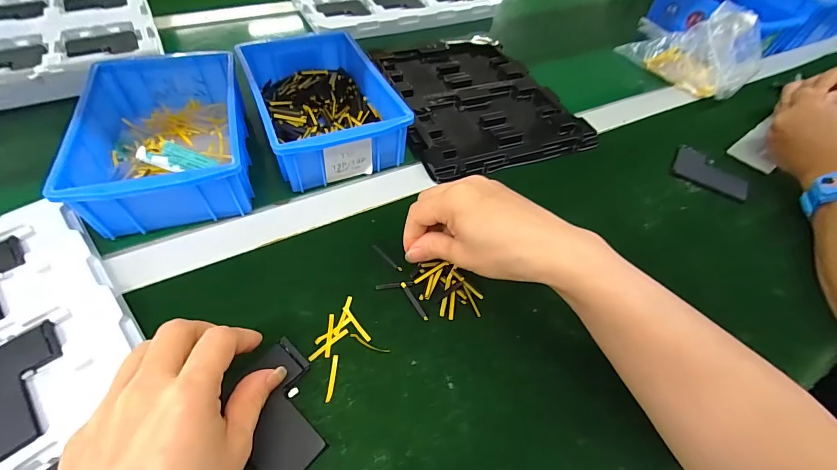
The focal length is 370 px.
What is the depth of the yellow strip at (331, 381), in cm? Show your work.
Opposite edges: (336, 354), (328, 403)
Actual size: about 3.5 cm
Apparent size = sqrt((336 - 328)^2 + (403 - 354)^2) = 50 px
Distance from the camera = focal length * actual size / apparent size = 370 * 3.5 / 50 = 25.9 cm
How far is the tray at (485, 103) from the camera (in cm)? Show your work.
Opposite edges: (424, 166), (593, 127)
Actual size: about 23.2 cm
Apparent size = sqrt((593 - 424)^2 + (166 - 127)^2) = 173 px
Distance from the camera = focal length * actual size / apparent size = 370 * 23.2 / 173 = 49.6 cm
